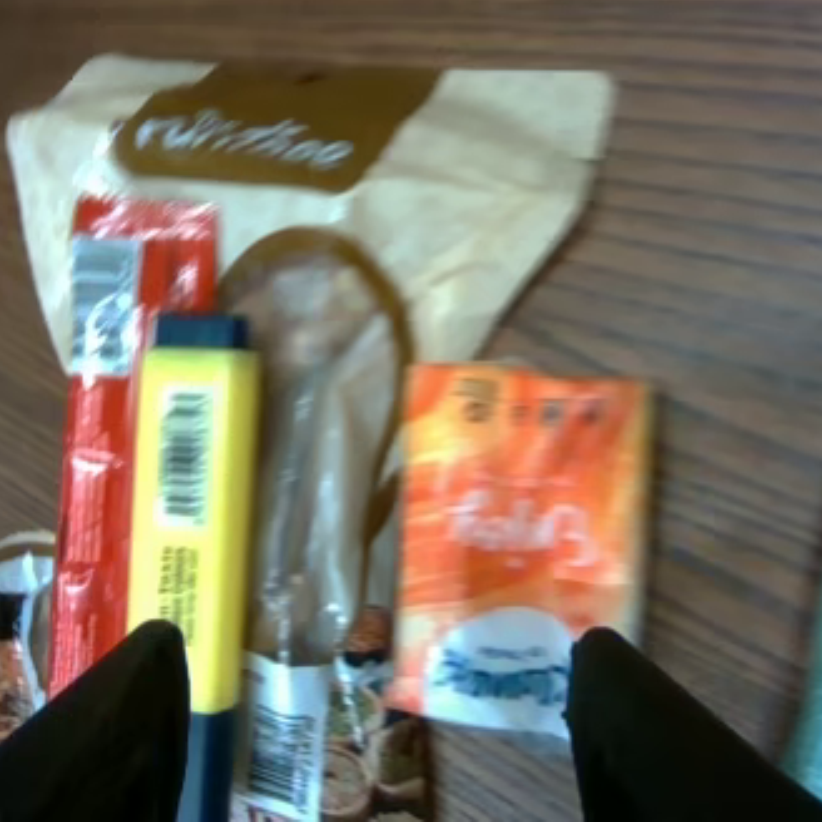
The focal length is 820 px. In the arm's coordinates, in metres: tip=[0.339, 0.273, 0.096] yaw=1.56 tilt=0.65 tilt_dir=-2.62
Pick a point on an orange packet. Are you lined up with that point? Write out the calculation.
Orange packet: pixel (525, 442)
Where the gripper would land, going straight down: (509, 587)
Offset right in the picture ≈ 0.003 m
Offset up in the picture ≈ 0.027 m
Picture right, in the arm's axes = (cos(yaw), sin(yaw)) = (cos(1.56), sin(1.56)) = (0.011, 1.000)
Picture up, in the arm's axes = (-sin(yaw), cos(yaw)) = (-1.000, 0.011)
Move = offset right · picture right + offset up · picture up = 0.003 · (0.011, 1.000) + 0.027 · (-1.000, 0.011) = (-0.027, 0.003) m
Target = tip + move = (0.339, 0.273) + (-0.027, 0.003) = (0.312, 0.276) m
Length of the move = √((-0.027)² + 0.003²) = 0.027 m
Lined up (within 0.02 m)? 0.027 ≥ 0.02, so no
